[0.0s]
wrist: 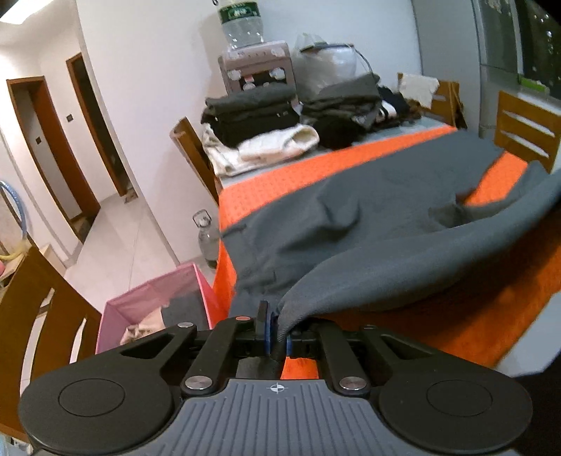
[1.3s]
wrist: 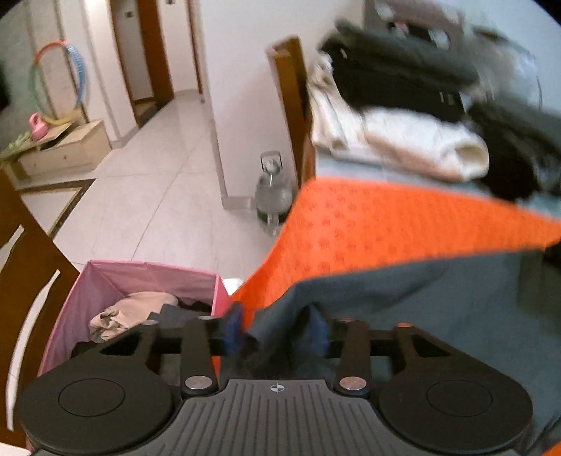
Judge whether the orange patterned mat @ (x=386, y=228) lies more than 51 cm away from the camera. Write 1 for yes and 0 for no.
0
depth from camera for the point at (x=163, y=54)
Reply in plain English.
Roughly 239.4 cm.
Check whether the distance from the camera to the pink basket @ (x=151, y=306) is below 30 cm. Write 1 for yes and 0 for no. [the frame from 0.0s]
0
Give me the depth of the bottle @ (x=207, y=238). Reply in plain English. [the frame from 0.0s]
It's 140.0 cm away.
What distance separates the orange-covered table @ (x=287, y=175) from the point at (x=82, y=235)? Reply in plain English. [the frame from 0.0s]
312.3 cm or so.
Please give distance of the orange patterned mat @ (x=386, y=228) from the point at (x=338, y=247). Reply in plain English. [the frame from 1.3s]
roughly 6.4 cm
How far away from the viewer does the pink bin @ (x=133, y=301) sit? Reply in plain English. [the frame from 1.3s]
Looks like 41.8 cm.
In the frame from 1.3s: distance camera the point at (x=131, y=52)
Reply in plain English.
Estimated at 228.7 cm.
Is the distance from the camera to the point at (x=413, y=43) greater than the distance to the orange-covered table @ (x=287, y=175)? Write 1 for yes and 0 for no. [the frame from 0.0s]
1
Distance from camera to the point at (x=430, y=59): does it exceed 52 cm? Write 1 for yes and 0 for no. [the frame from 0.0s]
1
